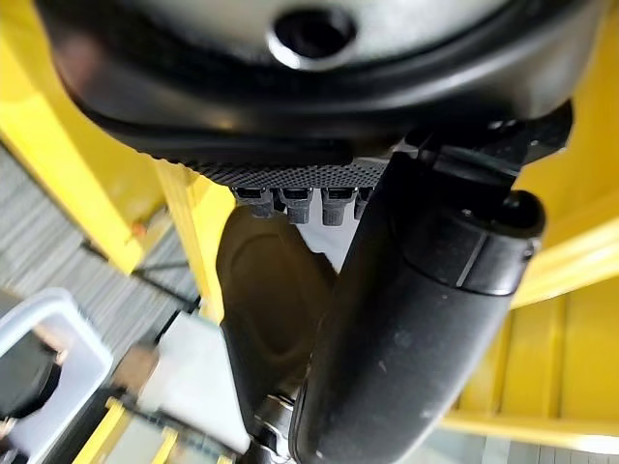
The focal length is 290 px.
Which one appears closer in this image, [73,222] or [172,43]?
[172,43]

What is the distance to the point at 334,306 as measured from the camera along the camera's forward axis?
87 mm

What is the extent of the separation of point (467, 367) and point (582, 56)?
0.068 metres

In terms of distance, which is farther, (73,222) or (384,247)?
(73,222)

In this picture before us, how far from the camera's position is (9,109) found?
50.1cm

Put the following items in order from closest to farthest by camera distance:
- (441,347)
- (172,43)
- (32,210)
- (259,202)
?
(172,43)
(441,347)
(259,202)
(32,210)

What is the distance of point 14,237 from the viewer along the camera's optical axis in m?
0.832

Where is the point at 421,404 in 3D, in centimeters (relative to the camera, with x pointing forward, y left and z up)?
(8.2, -2.7, -4.5)

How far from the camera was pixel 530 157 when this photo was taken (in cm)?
5.8

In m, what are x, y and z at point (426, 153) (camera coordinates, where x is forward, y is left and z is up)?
(0.059, -0.021, 0.018)

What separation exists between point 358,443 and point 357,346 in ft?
0.123

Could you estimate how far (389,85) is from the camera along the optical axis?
0.167 feet

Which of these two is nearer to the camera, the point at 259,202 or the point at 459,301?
the point at 459,301

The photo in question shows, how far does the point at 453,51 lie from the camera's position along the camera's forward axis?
1.78 inches

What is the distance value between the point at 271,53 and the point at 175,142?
0.099 feet

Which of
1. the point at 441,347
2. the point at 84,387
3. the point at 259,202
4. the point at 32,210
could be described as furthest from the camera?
the point at 32,210

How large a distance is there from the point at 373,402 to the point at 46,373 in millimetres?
763

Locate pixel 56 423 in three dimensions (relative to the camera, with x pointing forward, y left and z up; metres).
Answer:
(0.633, 0.588, -0.398)

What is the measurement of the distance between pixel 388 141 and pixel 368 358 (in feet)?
0.183

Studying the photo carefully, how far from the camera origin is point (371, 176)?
0.282ft

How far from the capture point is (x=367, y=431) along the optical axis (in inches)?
3.55

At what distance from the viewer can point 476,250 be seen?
0.060m
